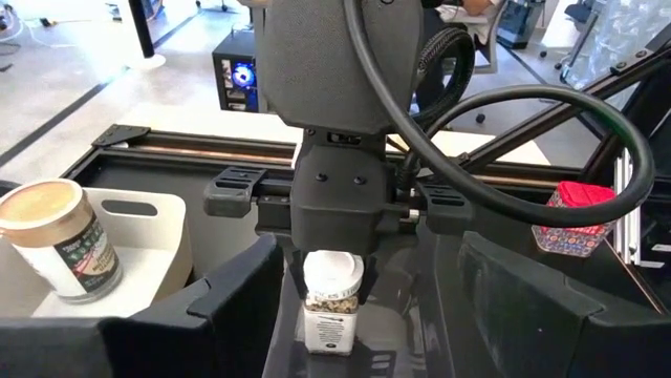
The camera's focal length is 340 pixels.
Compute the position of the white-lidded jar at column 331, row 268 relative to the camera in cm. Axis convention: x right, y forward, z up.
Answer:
[-0.5, 25.6, -5.7]
